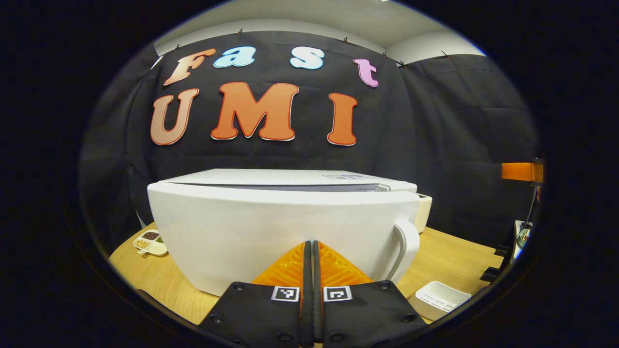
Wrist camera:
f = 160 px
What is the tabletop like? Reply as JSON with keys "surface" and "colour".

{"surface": "wood-look table", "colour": "light brown"}

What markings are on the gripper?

Black-and-white square tags

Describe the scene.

A fisheye view shows a large white box-shaped appliance with a handle, standing on a wooden-looking table. A gripper with orange fingers is in front of it, and small containers sit on either side. Behind it, colourful letters hang on a dark cloth backdrop.

How far are pixel <386, 256> and the white microwave oven at <270, 227> from each other?

Roughly 5.7 inches

What is the Euclidean distance between pixel <302, 95> and pixel <321, 126>?

Roughly 7.5 inches

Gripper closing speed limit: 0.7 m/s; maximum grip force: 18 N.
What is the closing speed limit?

0.7 m/s

What distance separates pixel <374, 95> from the camera?

Roughly 28.7 inches

